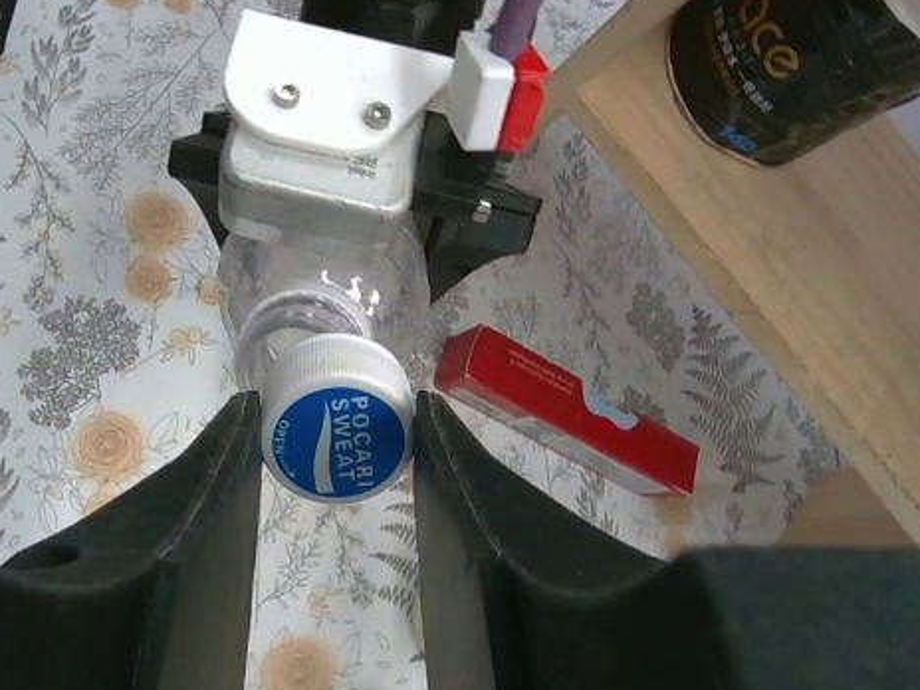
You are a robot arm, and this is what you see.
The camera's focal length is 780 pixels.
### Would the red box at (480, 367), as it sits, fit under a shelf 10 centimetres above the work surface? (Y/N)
Y

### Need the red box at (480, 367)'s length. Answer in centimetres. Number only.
19.5

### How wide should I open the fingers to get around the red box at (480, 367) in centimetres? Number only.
4.9

